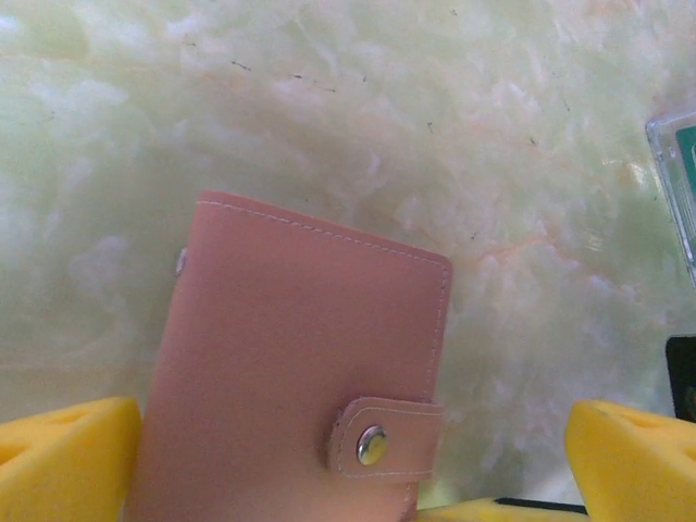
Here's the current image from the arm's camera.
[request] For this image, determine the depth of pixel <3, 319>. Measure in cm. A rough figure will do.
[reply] ~9 centimetres
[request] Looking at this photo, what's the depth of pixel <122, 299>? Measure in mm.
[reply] ~105 millimetres
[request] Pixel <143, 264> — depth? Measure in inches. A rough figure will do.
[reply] ~4 inches
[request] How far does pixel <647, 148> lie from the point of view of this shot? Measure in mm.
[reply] ~216 millimetres
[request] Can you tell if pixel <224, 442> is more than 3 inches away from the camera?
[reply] yep
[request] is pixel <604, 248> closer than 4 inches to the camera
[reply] nope
